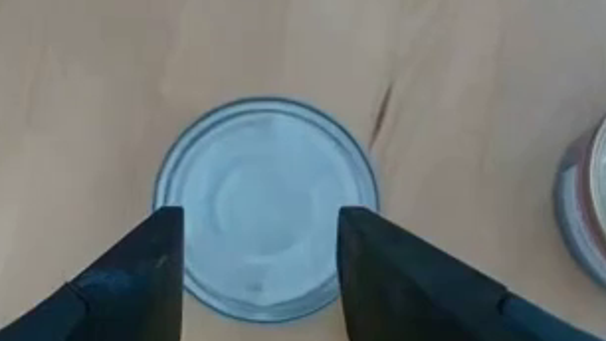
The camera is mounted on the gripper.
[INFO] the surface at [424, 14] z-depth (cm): 29.1
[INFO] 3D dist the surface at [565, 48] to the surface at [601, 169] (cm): 7.3
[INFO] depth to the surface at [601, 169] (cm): 23.6
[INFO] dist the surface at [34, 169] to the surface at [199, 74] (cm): 8.6
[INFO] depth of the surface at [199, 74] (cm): 28.4
